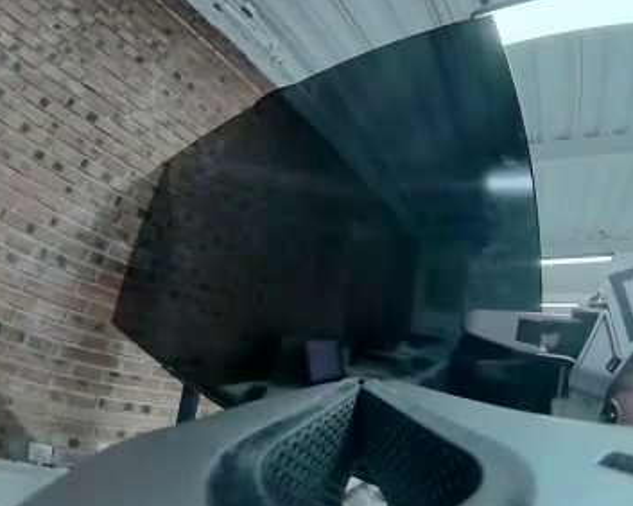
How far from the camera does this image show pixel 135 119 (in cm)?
99.3

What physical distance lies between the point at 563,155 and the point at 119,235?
2779 mm

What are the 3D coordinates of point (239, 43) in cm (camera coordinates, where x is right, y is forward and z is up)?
(-47.6, 132.9, 120.0)

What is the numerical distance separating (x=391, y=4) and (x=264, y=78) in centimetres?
87.0

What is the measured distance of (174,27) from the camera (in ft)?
3.482

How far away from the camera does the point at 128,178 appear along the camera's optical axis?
38.88 inches

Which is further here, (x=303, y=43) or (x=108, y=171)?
(x=303, y=43)

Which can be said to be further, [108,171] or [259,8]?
[259,8]

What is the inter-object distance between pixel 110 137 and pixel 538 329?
1.368m

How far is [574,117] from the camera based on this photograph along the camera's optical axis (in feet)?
4.283

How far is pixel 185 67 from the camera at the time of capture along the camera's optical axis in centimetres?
113.6

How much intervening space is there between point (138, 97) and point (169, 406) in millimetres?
1334

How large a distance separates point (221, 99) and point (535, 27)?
154.8 centimetres

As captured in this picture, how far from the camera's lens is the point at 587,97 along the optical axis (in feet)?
3.712

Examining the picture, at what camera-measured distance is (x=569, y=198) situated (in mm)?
2026

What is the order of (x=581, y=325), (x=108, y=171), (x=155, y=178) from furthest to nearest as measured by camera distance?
1. (x=155, y=178)
2. (x=108, y=171)
3. (x=581, y=325)

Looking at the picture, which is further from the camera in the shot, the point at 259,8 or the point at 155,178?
the point at 259,8

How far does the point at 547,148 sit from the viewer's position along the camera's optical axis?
5.211ft

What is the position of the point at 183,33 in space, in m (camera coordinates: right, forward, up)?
(-0.707, 1.103, 1.105)

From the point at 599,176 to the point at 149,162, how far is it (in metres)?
3.320

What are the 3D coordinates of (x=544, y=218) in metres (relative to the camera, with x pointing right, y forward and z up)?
(2.583, 2.440, 0.406)

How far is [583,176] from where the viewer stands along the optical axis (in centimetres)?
171.7

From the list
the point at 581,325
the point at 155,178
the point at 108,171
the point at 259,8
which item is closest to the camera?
the point at 581,325
